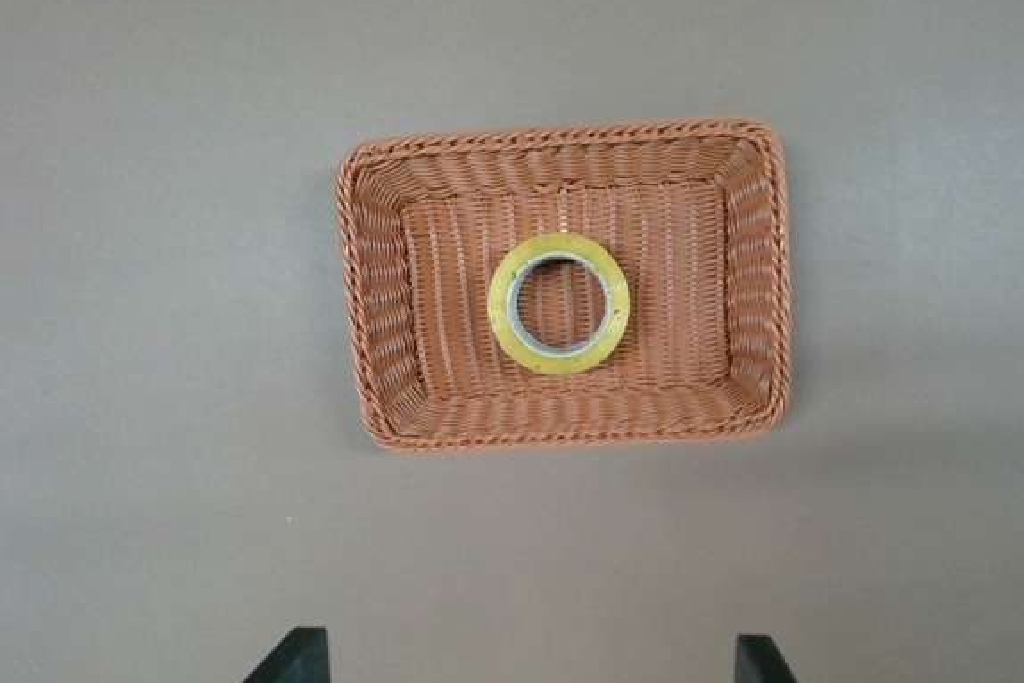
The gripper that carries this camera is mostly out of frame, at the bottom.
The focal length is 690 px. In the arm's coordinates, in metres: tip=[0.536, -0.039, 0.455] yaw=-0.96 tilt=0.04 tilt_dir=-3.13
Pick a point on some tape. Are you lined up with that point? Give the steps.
Tape: at (541, 250)
Where the gripper would land: (576, 426)
Error right in the picture ≈ -0.024 m
Error up in the picture ≈ 0.140 m
Picture right, in the arm's axes = (cos(yaw), sin(yaw)) = (cos(-0.96), sin(-0.96)) = (0.574, -0.819)
Picture up, in the arm's axes = (-sin(yaw), cos(yaw)) = (0.819, 0.574)
Move = error right · picture right + error up · picture up = -0.024 · (0.574, -0.819) + 0.140 · (0.819, 0.574) = (0.101, 0.100) m
Goal = tip + move = (0.536, -0.039) + (0.101, 0.100) = (0.637, 0.061) m
Length of the move = √(0.101² + 0.100²) = 0.142 m
Lined up (within 0.02 m)? 0.142 ≥ 0.02, so no
